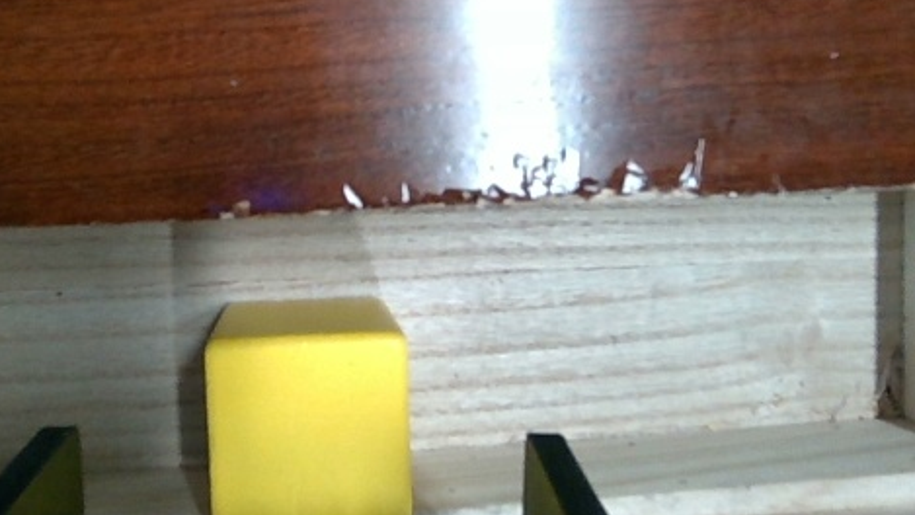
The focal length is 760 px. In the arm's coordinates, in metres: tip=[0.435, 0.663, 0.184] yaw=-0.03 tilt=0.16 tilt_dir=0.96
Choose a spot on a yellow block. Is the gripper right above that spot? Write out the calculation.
Yellow block: pixel (309, 418)
Spot straight below the gripper: (307, 423)
Error right in the picture ≈ 0.001 m
Error up in the picture ≈ 0.001 m
Picture right, in the arm's axes = (cos(yaw), sin(yaw)) = (cos(-0.03), sin(-0.03)) = (1.000, -0.030)
Picture up, in the arm's axes = (-sin(yaw), cos(yaw)) = (0.030, 1.000)
Move = error right × picture right + error up × picture up = 0.001 × (1.000, -0.030) + 0.001 × (0.030, 1.000) = (0.001, 0.001) m
New position = tip + move = (0.435, 0.663) + (0.001, 0.001) = (0.436, 0.664) m
Distance to move = √(0.001² + 0.001²) = 0.001 m
Lined up (within 0.02 m)? 0.001 < 0.02, so yes
